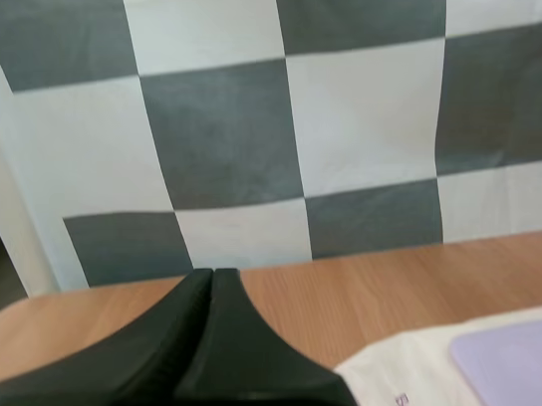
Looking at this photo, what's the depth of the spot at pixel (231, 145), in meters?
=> 0.452 m
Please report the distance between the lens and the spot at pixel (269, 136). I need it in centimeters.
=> 44.8 cm
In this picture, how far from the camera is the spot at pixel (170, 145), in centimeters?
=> 45.4 cm
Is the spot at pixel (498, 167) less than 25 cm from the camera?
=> no
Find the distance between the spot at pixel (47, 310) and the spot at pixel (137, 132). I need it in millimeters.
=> 288 mm
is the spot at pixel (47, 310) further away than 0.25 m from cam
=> yes
